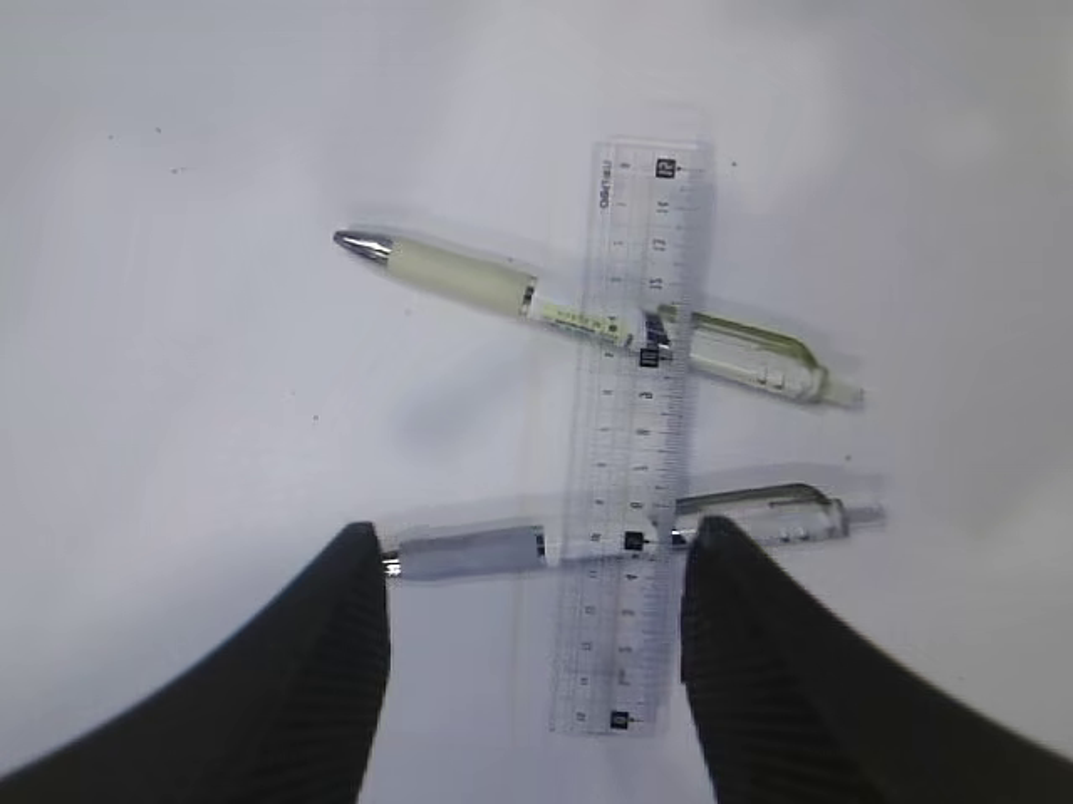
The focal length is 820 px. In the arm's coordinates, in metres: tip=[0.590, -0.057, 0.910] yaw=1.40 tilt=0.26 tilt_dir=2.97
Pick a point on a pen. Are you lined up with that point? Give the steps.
Pen: at (768, 360)
Going straight down, the gripper lands at: (524, 390)
Gap right in the image ≈ 0.066 m
Gap up in the image ≈ 0.009 m
Image right, in the arm's axes = (cos(yaw), sin(yaw)) = (cos(1.40), sin(1.40)) = (0.170, 0.985)
Image up, in the arm's axes = (-sin(yaw), cos(yaw)) = (-0.985, 0.170)
Move = gap right × image right + gap up × image up = 0.066 × (0.170, 0.985) + 0.009 × (-0.985, 0.170) = (0.002, 0.067) m
Goal = tip + move = (0.590, -0.057) + (0.002, 0.067) = (0.592, 0.010) m
Distance to move = √(0.002² + 0.067²) = 0.067 m
Lined up (within 0.02 m)? 0.067 ≥ 0.02, so no
